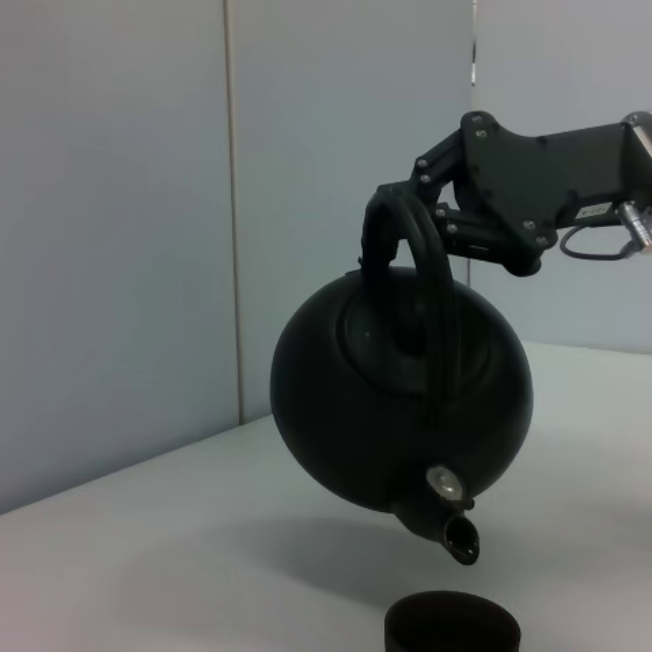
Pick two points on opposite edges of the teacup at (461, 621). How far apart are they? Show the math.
Actual span ≈ 5.0 cm
Endpoints: (385, 621), (516, 621)
Span in pixels = 516 − 385 = 131 px
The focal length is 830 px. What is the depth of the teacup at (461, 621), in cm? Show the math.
Distance from the camera = focal length × actual span ÷ span in pixels = 830 × 5.0 ÷ 131 = 31.7 cm
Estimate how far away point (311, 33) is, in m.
0.675
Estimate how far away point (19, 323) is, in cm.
50.5
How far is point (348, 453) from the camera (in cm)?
35.2
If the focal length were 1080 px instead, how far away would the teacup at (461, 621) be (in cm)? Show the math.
Distance from the camera = focal length × actual span ÷ span in pixels = 1080 × 5.0 ÷ 131 = 41.2 cm
